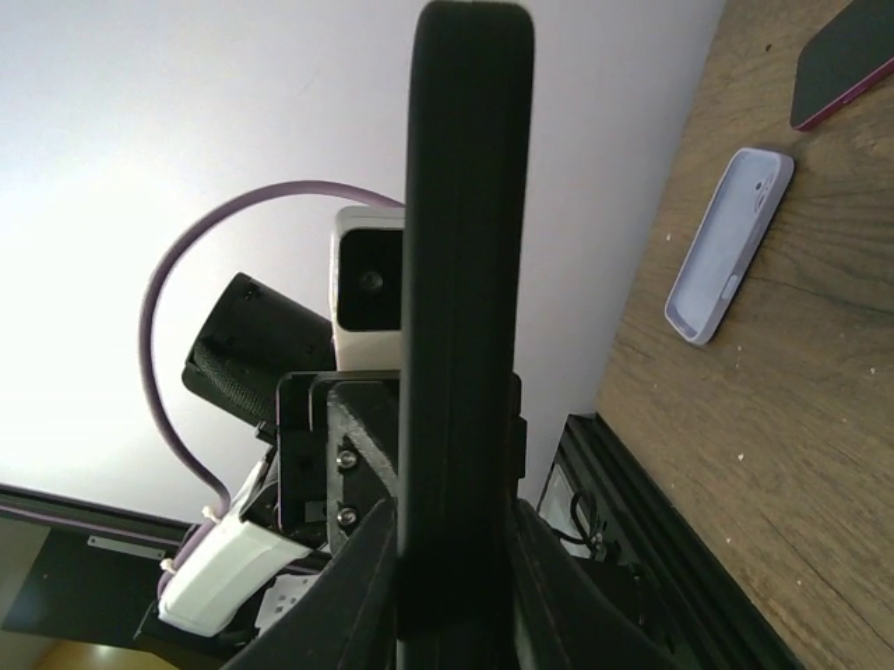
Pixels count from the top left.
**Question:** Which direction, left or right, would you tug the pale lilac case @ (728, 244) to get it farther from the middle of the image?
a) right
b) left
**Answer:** a)

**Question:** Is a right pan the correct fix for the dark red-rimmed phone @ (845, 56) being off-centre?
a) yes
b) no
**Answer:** a)

